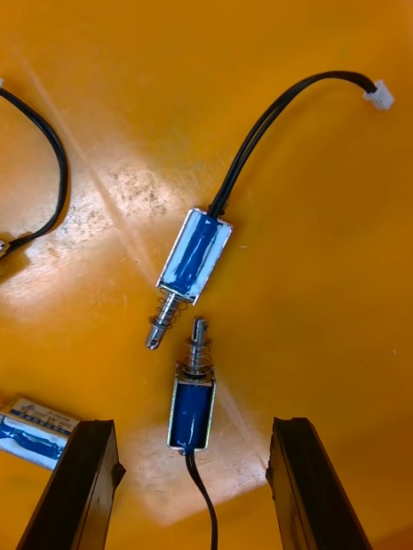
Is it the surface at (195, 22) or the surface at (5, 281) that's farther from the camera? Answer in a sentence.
That would be the surface at (5, 281).
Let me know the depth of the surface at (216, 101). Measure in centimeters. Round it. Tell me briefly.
Somewhere near 12 centimetres.
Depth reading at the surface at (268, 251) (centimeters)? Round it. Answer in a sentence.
The camera is 13 centimetres from the surface at (268, 251).
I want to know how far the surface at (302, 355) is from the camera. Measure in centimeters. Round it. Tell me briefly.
Approximately 14 centimetres.
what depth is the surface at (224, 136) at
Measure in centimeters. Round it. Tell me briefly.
12 centimetres, roughly.
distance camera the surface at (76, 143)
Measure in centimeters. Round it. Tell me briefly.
Roughly 12 centimetres.
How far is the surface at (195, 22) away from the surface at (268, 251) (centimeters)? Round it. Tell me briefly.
Close to 8 centimetres.
